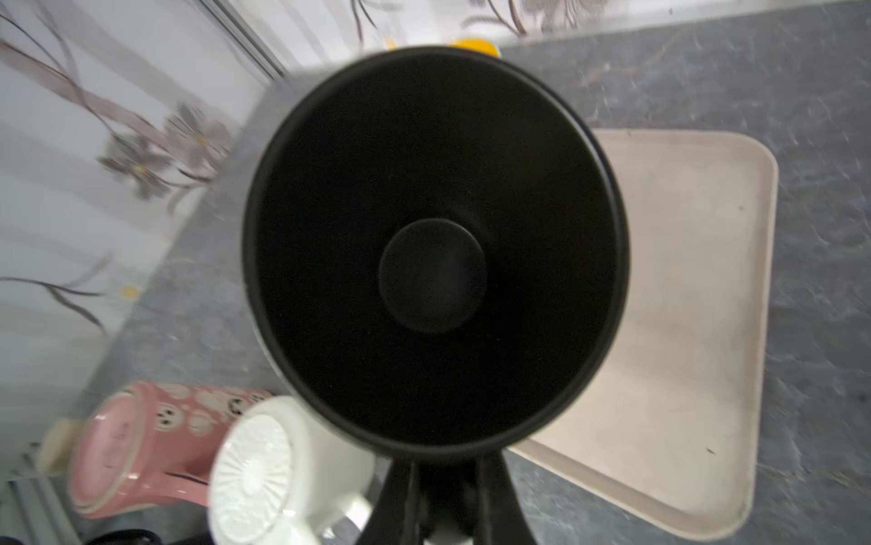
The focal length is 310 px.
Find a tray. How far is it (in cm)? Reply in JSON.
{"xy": [654, 439], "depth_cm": 20.1}
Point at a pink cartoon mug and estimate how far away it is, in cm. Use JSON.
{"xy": [152, 436], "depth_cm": 22.3}
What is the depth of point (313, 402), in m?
0.06
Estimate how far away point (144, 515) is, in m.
0.34
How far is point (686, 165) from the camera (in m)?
0.26
